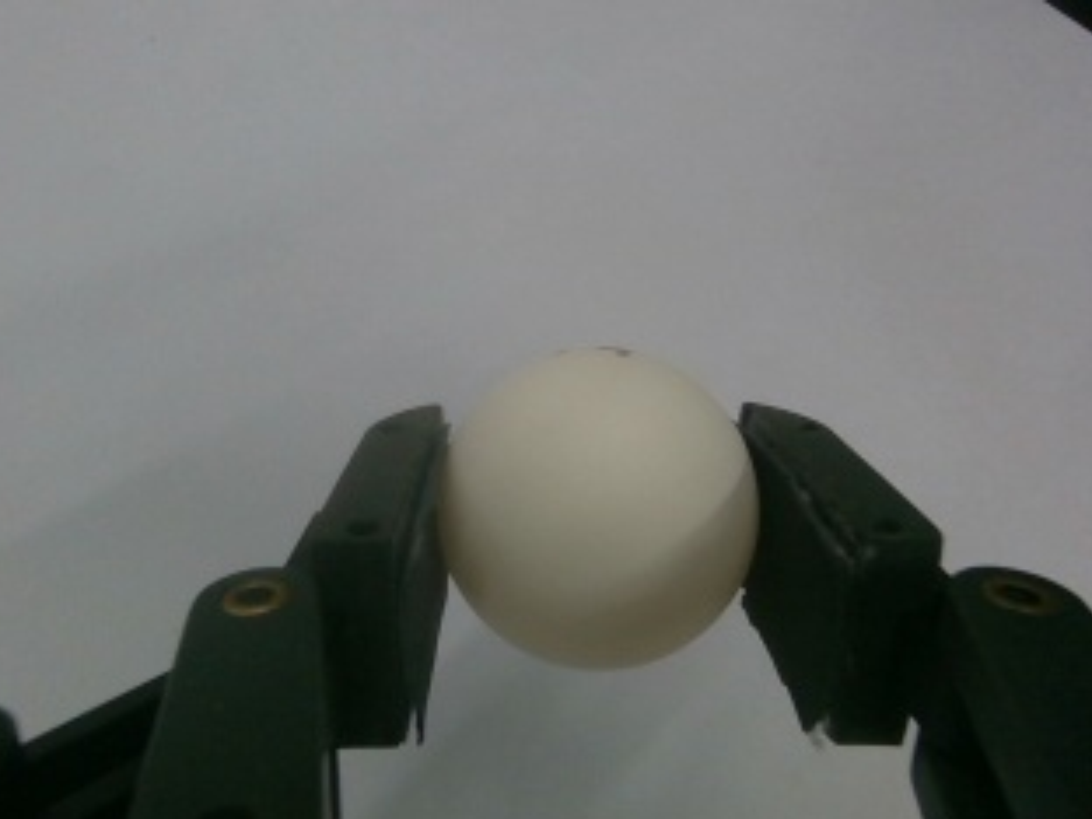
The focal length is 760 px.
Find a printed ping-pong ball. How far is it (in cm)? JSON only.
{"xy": [596, 477], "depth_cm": 6.9}
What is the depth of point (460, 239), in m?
0.21
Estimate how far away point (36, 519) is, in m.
0.15
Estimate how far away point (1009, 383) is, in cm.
23.1
